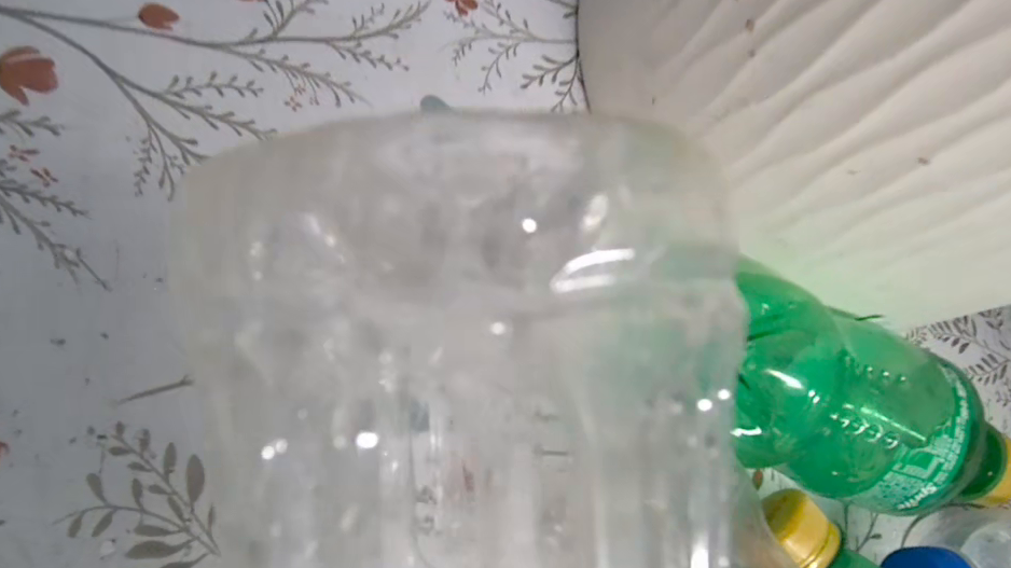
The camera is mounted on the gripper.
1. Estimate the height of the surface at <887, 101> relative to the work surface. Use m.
0.104 m
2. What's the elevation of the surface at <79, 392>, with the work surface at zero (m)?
0.000 m
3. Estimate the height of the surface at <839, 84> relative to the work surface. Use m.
0.096 m
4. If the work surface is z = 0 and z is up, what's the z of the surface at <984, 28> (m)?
0.132 m
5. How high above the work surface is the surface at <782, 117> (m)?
0.076 m
